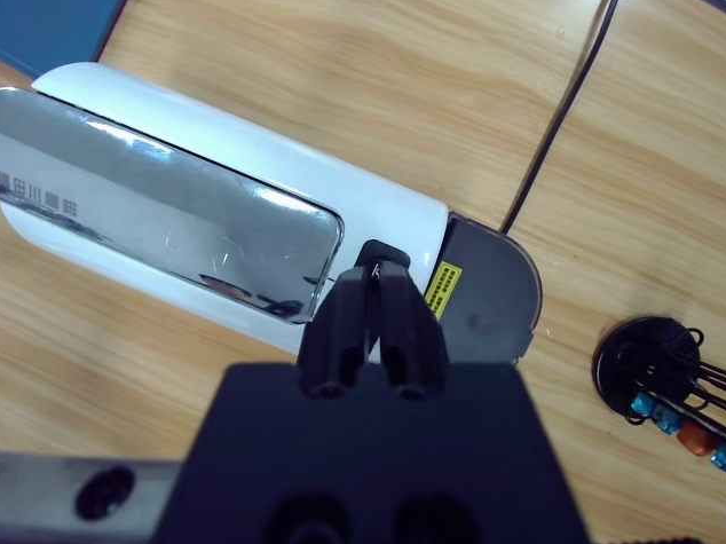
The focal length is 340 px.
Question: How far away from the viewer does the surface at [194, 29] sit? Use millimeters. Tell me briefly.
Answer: The surface at [194, 29] sits 349 mm from the camera.

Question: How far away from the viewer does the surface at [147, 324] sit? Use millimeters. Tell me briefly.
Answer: The surface at [147, 324] sits 379 mm from the camera.

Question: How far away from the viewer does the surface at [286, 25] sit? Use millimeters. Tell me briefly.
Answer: The surface at [286, 25] sits 343 mm from the camera.

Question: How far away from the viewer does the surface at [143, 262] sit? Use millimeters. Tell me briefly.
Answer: The surface at [143, 262] sits 147 mm from the camera.

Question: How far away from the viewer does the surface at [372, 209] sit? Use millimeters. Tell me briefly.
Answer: The surface at [372, 209] sits 142 mm from the camera.

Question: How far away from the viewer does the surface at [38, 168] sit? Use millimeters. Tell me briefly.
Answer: The surface at [38, 168] sits 141 mm from the camera.

